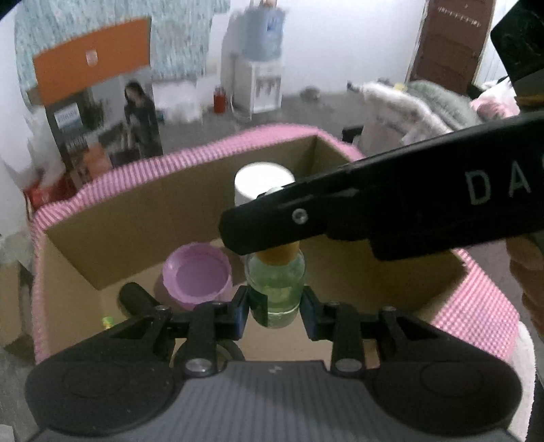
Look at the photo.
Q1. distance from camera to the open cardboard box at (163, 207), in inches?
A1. 9.4 inches

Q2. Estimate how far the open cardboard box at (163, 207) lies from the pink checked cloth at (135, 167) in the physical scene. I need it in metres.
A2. 0.205 metres

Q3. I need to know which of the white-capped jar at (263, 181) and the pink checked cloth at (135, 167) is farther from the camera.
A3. The pink checked cloth

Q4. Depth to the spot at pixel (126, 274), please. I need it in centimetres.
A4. 26.1 centimetres

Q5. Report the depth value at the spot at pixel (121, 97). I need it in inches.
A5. 30.1 inches

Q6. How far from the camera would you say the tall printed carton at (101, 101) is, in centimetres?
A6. 71.9 centimetres

